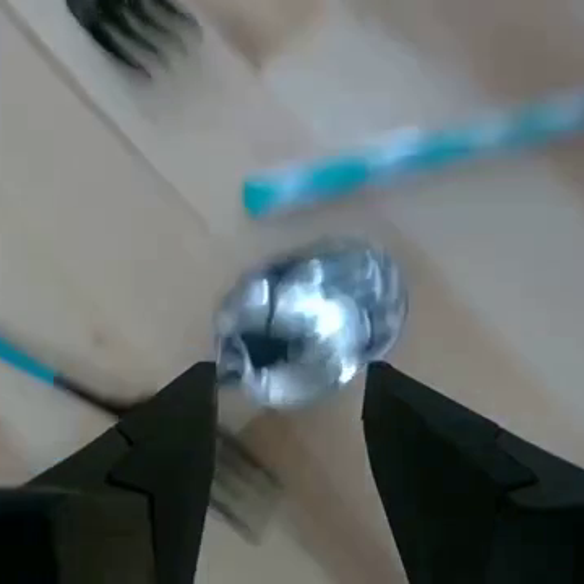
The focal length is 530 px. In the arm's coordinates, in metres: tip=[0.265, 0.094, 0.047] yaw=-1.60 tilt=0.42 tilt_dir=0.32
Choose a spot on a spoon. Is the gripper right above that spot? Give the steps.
Spoon: pixel (309, 317)
Going straight down, the gripper lands at: (302, 364)
Error right in the picture ≈ 0.002 m
Error up in the picture ≈ 0.013 m
Picture right, in the arm's axes = (cos(yaw), sin(yaw)) = (cos(-1.60), sin(-1.60)) = (-0.029, -1.000)
Picture up, in the arm's axes = (-sin(yaw), cos(yaw)) = (1.000, -0.029)
Move = error right * picture right + error up * picture up = 0.002 * (-0.029, -1.000) + 0.013 * (1.000, -0.029) = (0.013, -0.002) m
New position = tip + move = (0.265, 0.094) + (0.013, -0.002) = (0.278, 0.092) m
Distance to move = sqrt(0.013^2 + (-0.002)^2) = 0.013 m
Lined up (within 0.02 m)? 0.013 < 0.02, so yes
